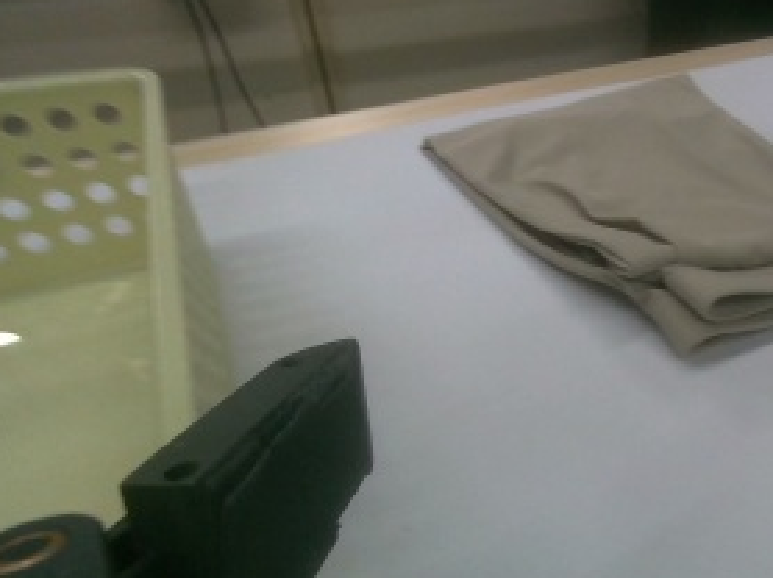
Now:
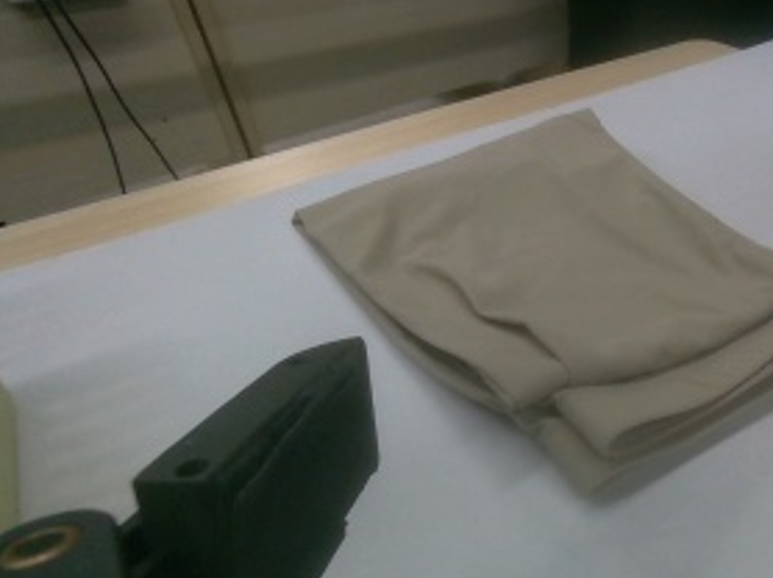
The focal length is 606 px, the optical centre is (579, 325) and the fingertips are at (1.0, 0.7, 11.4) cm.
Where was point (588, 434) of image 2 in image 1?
[690, 300]
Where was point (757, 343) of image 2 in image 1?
out of view
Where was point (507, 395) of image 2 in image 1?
[624, 263]
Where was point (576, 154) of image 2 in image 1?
[675, 107]
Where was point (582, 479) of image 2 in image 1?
[682, 340]
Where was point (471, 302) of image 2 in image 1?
[584, 208]
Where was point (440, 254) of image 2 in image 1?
[555, 175]
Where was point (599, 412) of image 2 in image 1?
[701, 283]
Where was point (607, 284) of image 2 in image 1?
[703, 205]
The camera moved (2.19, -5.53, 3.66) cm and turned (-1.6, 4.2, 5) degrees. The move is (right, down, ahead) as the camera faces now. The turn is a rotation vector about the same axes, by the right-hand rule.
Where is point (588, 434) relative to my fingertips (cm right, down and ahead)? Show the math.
In image 1: (690, 300)
Lens distortion: small
Without the rotation = (690, 300) rotated by (1.6, -4.2, -5) degrees = (642, 276)
Disparity in y = 276 - 434 = -158 px
Pixels from centre = 276 - 325 = -49 px
Depth = (focal length × move down - pixels from centre × move ahead) / disparity = (606 × (-5.53) - (-49) × 3.66) / (-158) = (-3351.18 - (-179.34)) / (-158) = -3171.84 / (-158) = 20.1 cm
Right of the camera = (x - centre x) × depth / focal length = (588 - 579) × 20.1 / 606 = 0.3 cm
Down from the camera = (y - centre y) × depth / focal length = (434 - 325) × 20.1 / 606 = 3.6 cm
Offset = (right, down, depth) - fingertips = (0.3, 3.6, 20.1) - (1.0, 0.7, 11.4) = (-0.7, 2.9, 8.7) cm
Would the fingertips close on that exact spot? no
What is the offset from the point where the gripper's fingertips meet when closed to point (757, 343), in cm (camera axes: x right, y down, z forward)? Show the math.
In image 1: out of view, so can't triangulate
Estimated depth ≈ 23.4 cm
Right of the camera = (x - centre x) × depth / focal length = (757 - 579) × 23.4 / 606 = 6.9 cm
Down from the camera = (y - centre y) × depth / focal length = (343 - 325) × 23.4 / 606 = 0.7 cm
Offset = (right, down, depth) - fingertips = (6.9, 0.7, 23.4) - (1.0, 0.7, 11.4) = (5.9, 0.0, 12.0) cm
Would the fingertips close on that exact spot? no
